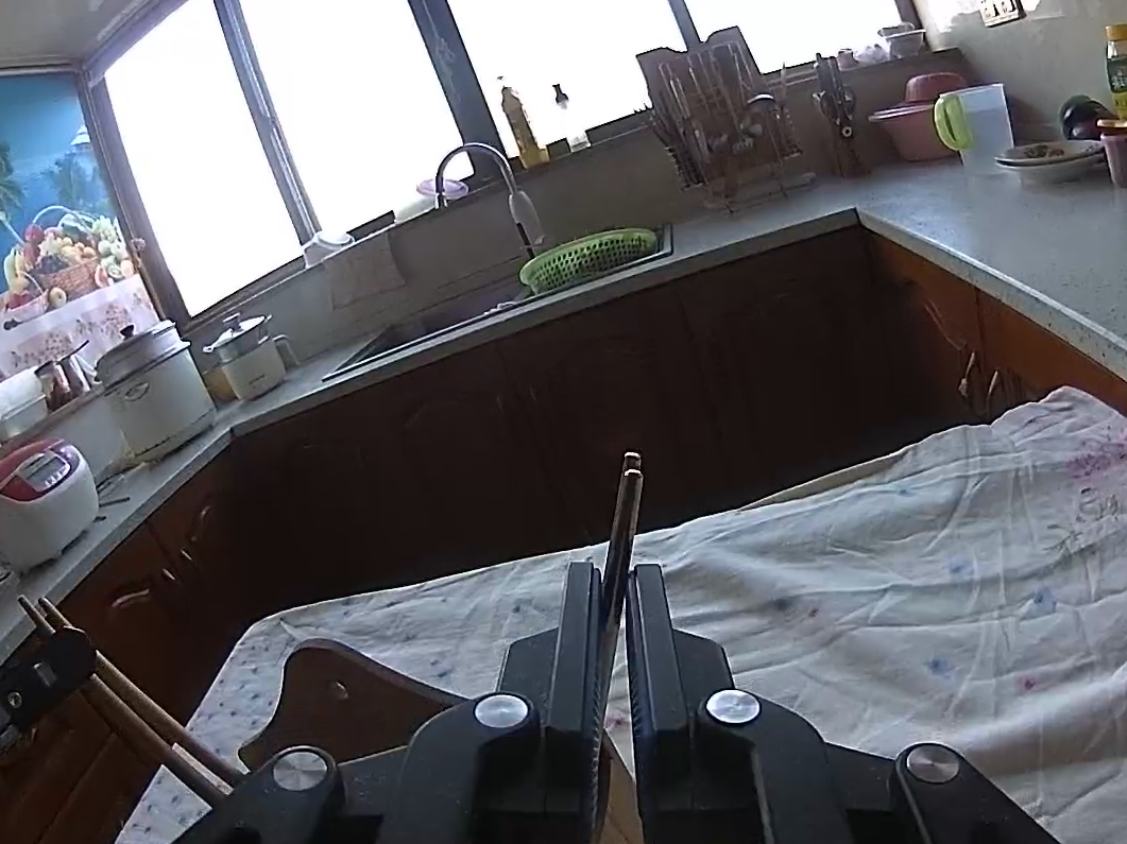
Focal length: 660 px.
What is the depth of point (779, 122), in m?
1.324
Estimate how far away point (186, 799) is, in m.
0.348
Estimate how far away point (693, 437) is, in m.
1.255
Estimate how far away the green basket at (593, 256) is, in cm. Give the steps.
True size: about 29.1 cm
Edges: (521, 281), (656, 234)
Size in pixels = sqrt((656 - 521)^2 + (281 - 234)^2) = 143 px
Depth = focal length * true size / size in pixels = 660 * 29.1 / 143 = 134.3 cm
